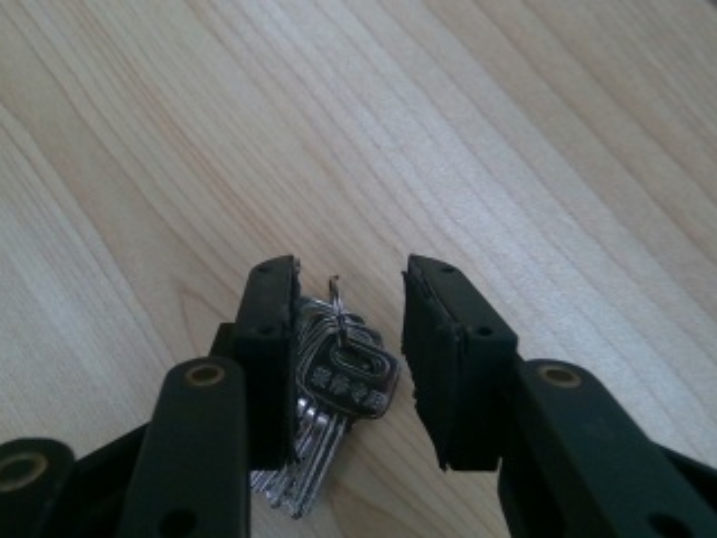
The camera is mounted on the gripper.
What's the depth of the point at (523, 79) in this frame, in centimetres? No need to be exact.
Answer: The point at (523, 79) sits about 14 cm away.
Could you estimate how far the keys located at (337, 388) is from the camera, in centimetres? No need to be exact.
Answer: That's 13 cm.
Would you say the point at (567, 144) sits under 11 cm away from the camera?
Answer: no
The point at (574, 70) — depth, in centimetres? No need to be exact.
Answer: Roughly 14 cm from the viewpoint.
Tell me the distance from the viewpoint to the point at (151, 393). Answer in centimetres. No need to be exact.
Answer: The depth is 14 cm.
